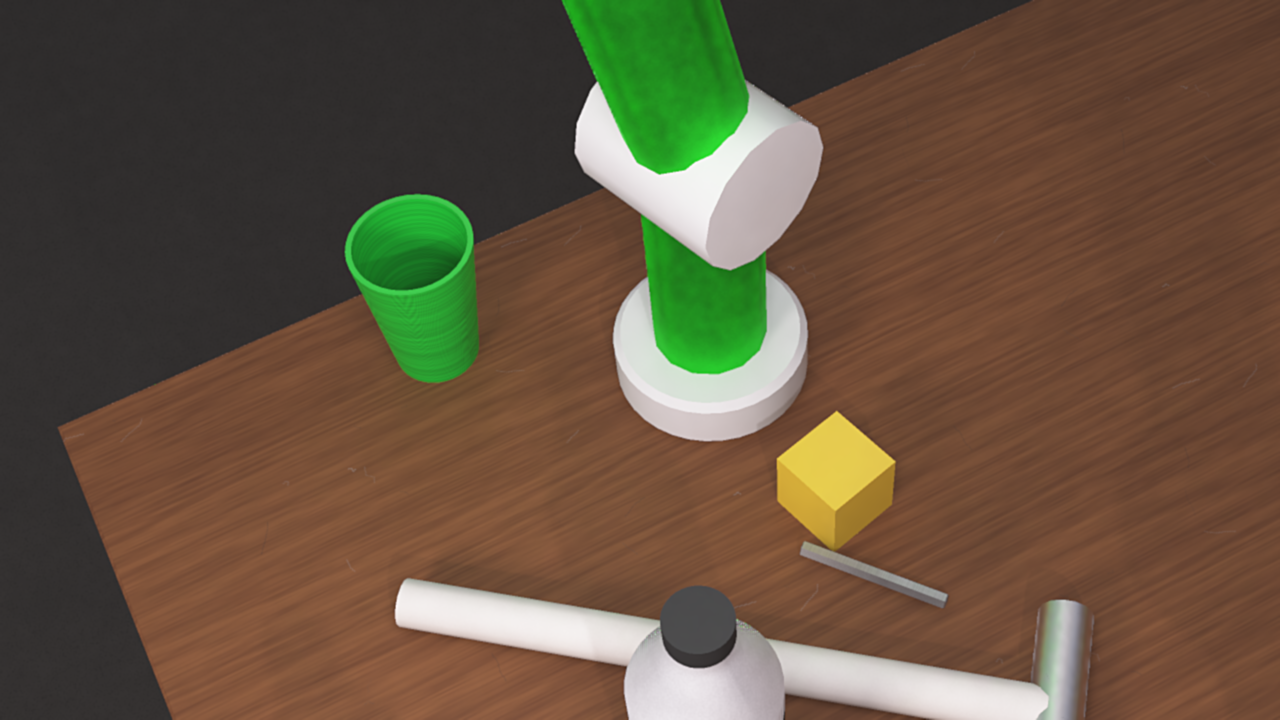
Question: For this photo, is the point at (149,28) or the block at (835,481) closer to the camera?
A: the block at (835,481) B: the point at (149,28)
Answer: A

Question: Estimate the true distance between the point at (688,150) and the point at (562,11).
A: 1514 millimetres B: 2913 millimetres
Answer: A

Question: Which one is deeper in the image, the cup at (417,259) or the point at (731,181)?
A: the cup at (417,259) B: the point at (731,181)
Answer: A

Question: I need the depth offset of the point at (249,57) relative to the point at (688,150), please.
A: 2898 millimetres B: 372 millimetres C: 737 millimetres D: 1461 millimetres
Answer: D

